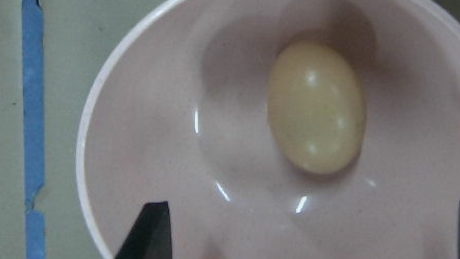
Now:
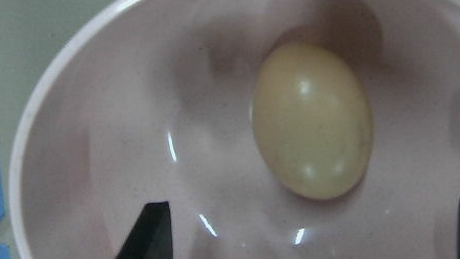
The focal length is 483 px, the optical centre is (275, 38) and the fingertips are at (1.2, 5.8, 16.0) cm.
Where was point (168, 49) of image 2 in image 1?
[198, 43]
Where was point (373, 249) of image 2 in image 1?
[363, 221]
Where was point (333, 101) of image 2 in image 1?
[334, 91]
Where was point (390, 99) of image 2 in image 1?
[381, 95]
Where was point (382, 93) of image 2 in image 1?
[374, 89]
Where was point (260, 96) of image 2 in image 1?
[273, 84]
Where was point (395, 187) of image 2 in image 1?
[383, 167]
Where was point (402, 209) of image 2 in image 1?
[388, 187]
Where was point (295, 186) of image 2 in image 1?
[299, 161]
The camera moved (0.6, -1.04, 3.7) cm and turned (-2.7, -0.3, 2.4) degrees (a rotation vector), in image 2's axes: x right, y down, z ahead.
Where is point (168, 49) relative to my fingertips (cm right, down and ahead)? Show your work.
Same point in image 1: (198, 43)
Lens distortion: small
Without the rotation = (198, 43) rotated by (2.7, 0.3, -2.4) degrees = (200, 23)
Parallax in x = 200 − 168 = 32 px
Pixels from centre = 200 − 275 = -75 px
Depth = (focal length × move right − pixels from centre × move ahead) / parallax = (483 × 0.6 − (-75) × 3.7) / 32 = (289.8 − (-277.5)) / 32 = 567.3 / 32 = 17.7 cm
Right of the camera = (x − centre x) × depth / focal length = (168 − 275) × 17.7 / 483 = -3.9 cm
Down from the camera = (y − centre y) × depth / focal length = (49 − 38) × 17.7 / 483 = 0.4 cm
From the fingertips = (right, down, depth) − fingertips = (-3.9, 0.4, 17.7) − (1.2, 5.8, 16.0) = (-5.1, -5.4, 1.7) cm
Would closing now pinch that exact spot? no
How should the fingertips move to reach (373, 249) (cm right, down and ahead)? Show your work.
Same point in image 1: (363, 221)
Lens distortion: small
Without the rotation = (363, 221) rotated by (2.7, 0.3, -2.4) degrees = (371, 192)
Parallax in y = 192 − 249 = -57 px
Pixels from centre = 192 − 38 = 154 px
Depth = (focal length × move down − pixels from centre × move ahead) / parallax = (483 × (-1.04) − 154 × 3.7) / (-57) = (-502.32 − 569.8) / (-57) = -1072.12 / (-57) = 18.8 cm
Right of the camera = (x − centre x) × depth / focal length = (373 − 275) × 18.8 / 483 = 3.8 cm
Down from the camera = (y − centre y) × depth / focal length = (249 − 38) × 18.8 / 483 = 8.2 cm
From the fingertips = (right, down, depth) − fingertips = (3.8, 8.2, 18.8) − (1.2, 5.8, 16.0) = (2.6, 2.4, 2.8) cm
Would closing now pinch that exact spot? no
